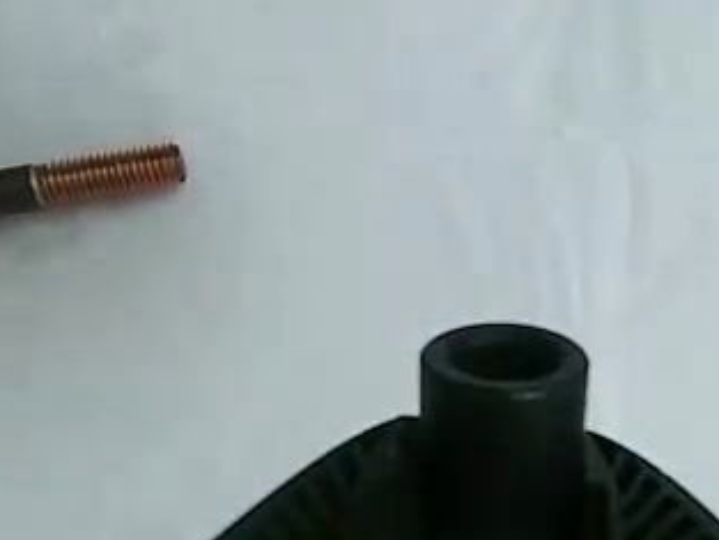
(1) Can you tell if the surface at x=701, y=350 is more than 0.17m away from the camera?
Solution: yep
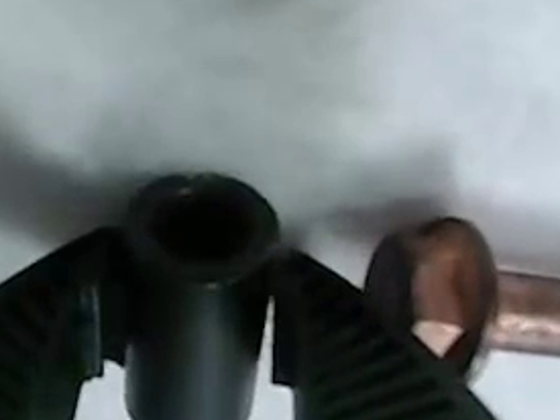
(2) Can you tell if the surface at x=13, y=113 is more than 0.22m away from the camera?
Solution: nope
